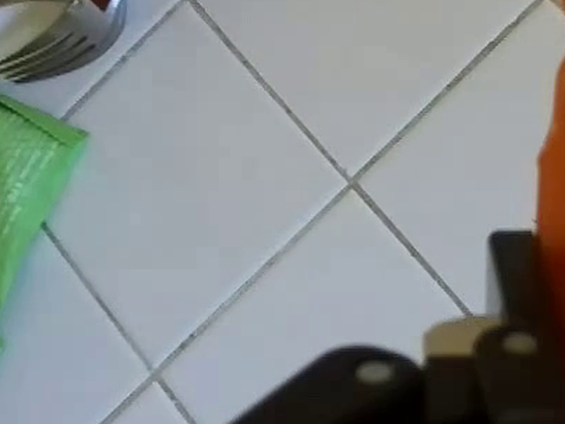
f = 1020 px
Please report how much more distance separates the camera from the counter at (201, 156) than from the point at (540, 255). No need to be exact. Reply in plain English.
by 28 centimetres
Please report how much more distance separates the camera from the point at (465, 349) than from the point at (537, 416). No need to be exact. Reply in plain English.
by 3 centimetres
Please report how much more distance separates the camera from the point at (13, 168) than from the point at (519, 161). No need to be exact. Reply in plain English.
by 6 centimetres
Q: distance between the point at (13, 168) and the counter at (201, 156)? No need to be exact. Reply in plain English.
Best guess: 8 centimetres.
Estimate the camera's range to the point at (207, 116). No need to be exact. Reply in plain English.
44 centimetres or so.
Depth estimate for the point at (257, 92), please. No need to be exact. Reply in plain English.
Maybe 43 centimetres.
